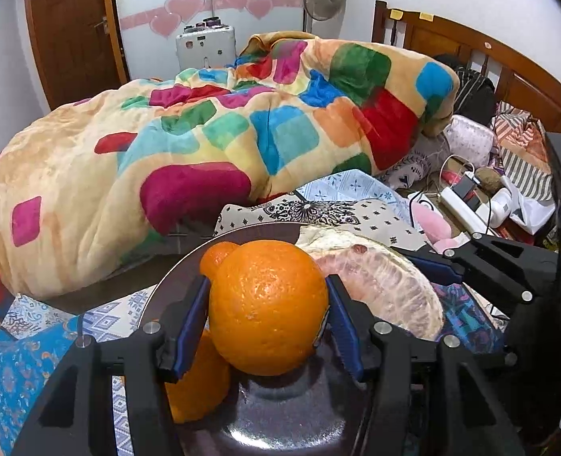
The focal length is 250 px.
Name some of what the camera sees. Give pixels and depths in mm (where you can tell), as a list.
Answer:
- small orange [217, 258]
- dark brown plate [287, 436]
- patterned blue cloth [27, 356]
- pomelo segment [379, 292]: 138 mm
- colourful checked blanket [227, 135]: 387 mm
- wooden headboard [467, 39]

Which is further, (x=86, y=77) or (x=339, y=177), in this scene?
(x=86, y=77)

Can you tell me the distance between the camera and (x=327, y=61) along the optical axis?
0.51m

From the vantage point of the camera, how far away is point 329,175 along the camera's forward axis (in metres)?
0.39

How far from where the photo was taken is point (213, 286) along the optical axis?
4.10 inches

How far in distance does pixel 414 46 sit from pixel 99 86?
8.310 ft

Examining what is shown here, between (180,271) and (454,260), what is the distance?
18.8 centimetres

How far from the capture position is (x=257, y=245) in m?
0.11

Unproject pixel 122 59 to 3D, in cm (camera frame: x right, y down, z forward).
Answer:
(-107.3, -115.1, 112.1)

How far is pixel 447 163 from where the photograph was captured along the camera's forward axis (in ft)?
2.13

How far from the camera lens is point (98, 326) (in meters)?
0.15

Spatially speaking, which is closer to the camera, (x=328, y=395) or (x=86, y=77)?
(x=328, y=395)

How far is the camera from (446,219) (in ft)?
1.60

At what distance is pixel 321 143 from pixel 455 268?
0.34 metres

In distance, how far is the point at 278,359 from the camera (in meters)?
0.09

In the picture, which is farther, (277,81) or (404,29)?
(404,29)

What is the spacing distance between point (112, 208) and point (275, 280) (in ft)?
0.95

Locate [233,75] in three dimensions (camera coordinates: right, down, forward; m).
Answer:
(-0.159, -0.532, 0.734)
